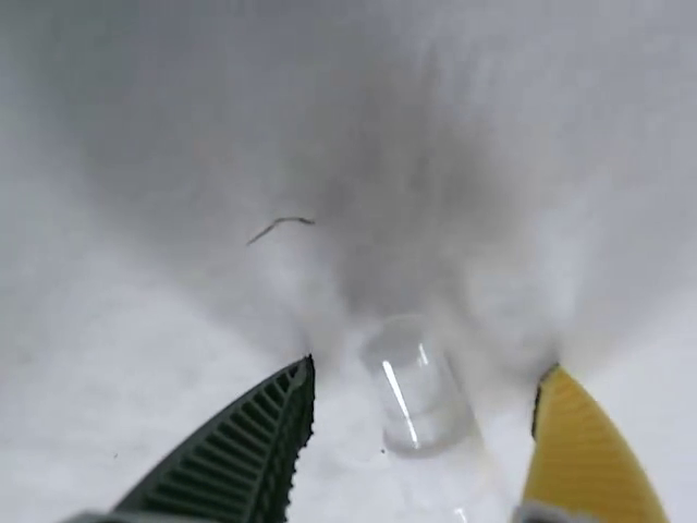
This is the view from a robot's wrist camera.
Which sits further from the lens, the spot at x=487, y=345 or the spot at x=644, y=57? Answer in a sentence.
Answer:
Of the spot at x=644, y=57 and the spot at x=487, y=345, the one farther from the camera is the spot at x=487, y=345.
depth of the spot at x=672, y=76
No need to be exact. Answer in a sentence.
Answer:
Measured from the camera, the spot at x=672, y=76 is 9 centimetres away.
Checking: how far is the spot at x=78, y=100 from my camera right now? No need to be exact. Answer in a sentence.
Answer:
The spot at x=78, y=100 is at a depth of 10 centimetres.
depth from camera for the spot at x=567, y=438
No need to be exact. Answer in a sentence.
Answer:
In camera coordinates, the spot at x=567, y=438 has a depth of 9 centimetres.
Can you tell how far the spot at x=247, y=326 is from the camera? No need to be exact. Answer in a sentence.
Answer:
The distance from the camera to the spot at x=247, y=326 is 12 centimetres.
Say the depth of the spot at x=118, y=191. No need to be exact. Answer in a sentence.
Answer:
The range from the camera to the spot at x=118, y=191 is 11 centimetres.
